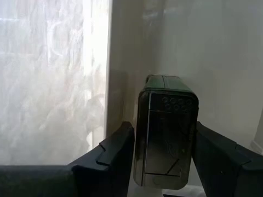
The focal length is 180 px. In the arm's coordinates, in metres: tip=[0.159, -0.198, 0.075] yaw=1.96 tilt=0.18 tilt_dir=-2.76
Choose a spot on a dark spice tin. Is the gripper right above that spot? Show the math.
Dark spice tin: at (165, 137)
Spot straight below the gripper: (160, 131)
Error right in the picture ~ 0.001 m
Error up in the picture ~ 0.004 m
Picture right, in the arm's axes = (cos(yaw), sin(yaw)) = (cos(1.96), sin(1.96)) = (-0.379, 0.925)
Picture up, in the arm's axes = (-sin(yaw), cos(yaw)) = (-0.925, -0.379)
Move = error right * picture right + error up * picture up = 0.001 * (-0.379, 0.925) + 0.004 * (-0.925, -0.379) = (-0.004, -0.001) m
New position = tip + move = (0.159, -0.198) + (-0.004, -0.001) = (0.155, -0.199) m
Distance to move = sqrt((-0.004)**2 + (-0.001)**2) = 0.004 m
Lined up (within 0.02 m)? 0.004 < 0.02, so yes
